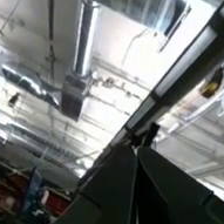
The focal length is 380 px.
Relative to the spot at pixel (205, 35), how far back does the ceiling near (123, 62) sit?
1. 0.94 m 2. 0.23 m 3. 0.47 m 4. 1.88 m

4

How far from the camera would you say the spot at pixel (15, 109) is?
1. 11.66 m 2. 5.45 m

2

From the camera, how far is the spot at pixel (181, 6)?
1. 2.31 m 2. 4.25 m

1

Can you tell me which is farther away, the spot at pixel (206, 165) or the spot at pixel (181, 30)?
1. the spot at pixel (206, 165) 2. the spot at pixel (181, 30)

1

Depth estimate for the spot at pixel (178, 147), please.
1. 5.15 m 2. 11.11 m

1

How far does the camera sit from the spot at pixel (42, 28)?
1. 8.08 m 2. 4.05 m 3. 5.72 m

2

